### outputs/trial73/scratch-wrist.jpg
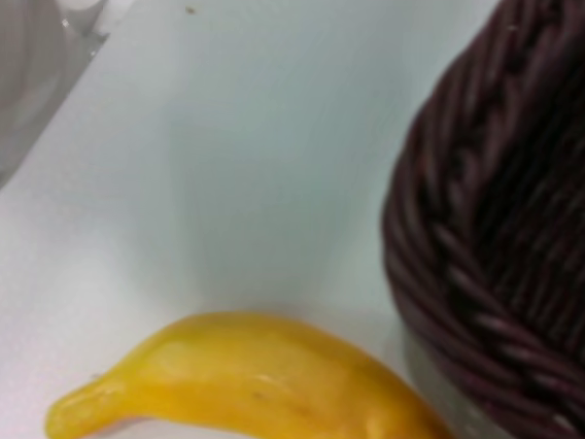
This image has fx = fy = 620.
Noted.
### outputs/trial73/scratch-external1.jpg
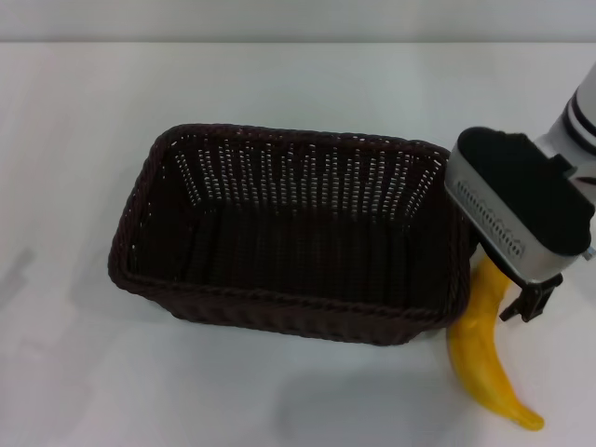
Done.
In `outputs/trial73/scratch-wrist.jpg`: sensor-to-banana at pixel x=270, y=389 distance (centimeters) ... 18.7
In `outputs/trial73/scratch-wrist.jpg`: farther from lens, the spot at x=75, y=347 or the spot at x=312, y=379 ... spot at x=75, y=347
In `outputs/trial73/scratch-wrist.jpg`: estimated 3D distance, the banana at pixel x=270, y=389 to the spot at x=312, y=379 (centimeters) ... 1.3
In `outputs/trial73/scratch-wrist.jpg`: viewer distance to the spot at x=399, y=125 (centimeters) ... 24.1
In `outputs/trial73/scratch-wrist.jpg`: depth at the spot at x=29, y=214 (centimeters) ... 23.6
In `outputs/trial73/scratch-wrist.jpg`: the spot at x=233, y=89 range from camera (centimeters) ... 24.4
